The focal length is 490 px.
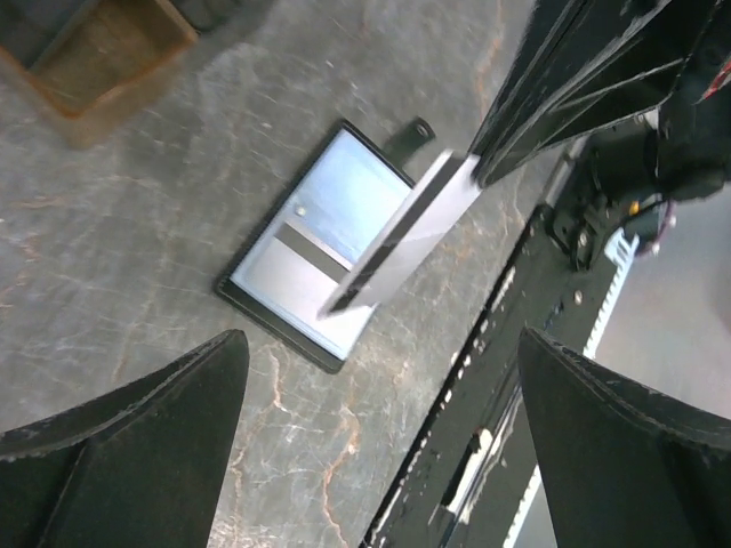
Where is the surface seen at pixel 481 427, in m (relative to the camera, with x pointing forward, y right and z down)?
(0.404, 0.096, 0.127)

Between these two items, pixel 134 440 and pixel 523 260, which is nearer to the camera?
pixel 134 440

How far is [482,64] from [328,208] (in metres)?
0.21

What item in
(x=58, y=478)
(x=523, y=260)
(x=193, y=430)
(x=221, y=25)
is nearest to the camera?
(x=58, y=478)

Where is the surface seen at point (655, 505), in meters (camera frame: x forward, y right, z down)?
(0.071, 0.043, 0.034)

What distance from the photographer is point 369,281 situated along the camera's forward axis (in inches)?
8.15

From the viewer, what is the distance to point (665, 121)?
0.39 metres

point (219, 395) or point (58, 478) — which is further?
point (219, 395)

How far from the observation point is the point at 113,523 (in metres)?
0.08

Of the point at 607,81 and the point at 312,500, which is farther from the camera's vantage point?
the point at 312,500

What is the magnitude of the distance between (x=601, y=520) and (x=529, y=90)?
0.431ft

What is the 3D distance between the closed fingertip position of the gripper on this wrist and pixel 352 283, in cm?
5.7

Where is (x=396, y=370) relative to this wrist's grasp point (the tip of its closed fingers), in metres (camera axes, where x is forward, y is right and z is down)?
(0.224, 0.019, 0.054)

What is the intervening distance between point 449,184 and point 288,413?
215 mm

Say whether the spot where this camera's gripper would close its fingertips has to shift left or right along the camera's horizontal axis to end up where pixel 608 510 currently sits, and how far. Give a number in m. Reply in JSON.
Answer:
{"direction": "right", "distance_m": 0.039}

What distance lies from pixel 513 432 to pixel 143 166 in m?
0.35

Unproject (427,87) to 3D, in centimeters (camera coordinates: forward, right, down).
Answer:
(40.9, 5.2, -15.5)

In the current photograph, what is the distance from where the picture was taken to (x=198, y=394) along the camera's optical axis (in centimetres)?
11.0

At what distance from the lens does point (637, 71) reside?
0.16 m

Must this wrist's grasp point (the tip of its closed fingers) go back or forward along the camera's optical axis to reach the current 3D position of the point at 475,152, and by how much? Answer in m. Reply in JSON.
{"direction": "forward", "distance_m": 0.034}

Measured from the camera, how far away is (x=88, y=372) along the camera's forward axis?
28.6cm

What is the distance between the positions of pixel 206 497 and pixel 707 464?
101 mm

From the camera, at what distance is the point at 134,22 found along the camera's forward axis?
0.31 metres

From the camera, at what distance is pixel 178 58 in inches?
12.71

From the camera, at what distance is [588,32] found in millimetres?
146

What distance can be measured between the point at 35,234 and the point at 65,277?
0.092 ft

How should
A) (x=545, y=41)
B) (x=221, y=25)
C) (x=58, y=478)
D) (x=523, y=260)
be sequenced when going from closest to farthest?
(x=58, y=478), (x=545, y=41), (x=221, y=25), (x=523, y=260)
